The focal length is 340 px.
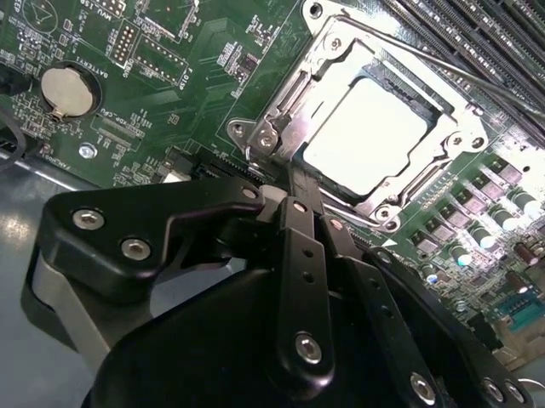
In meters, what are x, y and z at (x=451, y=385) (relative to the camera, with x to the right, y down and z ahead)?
(0.045, 0.045, 0.082)

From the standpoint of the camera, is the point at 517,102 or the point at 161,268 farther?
the point at 517,102

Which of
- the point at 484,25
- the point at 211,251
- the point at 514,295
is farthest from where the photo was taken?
the point at 514,295

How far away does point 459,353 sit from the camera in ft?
0.28

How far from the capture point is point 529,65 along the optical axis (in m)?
0.14

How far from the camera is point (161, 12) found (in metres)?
0.13

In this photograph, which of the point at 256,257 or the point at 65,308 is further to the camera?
the point at 256,257

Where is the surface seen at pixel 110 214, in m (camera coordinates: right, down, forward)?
(-0.036, 0.003, 0.076)

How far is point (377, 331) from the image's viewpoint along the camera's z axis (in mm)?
75

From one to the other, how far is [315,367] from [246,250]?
55 millimetres

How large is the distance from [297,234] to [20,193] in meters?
0.12

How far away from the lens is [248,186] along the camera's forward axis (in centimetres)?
11.5

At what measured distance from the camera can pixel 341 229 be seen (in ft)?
0.41

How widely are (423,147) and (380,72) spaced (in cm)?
4.0

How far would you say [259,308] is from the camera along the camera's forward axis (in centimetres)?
7.6

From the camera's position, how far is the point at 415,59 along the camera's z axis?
135mm

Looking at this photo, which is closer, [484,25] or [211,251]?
[211,251]

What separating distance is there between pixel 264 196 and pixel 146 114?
68 millimetres

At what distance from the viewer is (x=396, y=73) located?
0.14 metres

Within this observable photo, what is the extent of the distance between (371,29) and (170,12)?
7.7 cm

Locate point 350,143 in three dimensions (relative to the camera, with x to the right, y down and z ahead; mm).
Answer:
(35, -26, 147)

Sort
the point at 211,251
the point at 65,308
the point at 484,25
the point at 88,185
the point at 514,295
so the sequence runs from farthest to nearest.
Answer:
the point at 514,295
the point at 88,185
the point at 484,25
the point at 211,251
the point at 65,308

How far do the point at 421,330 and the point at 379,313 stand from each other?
2.6 centimetres
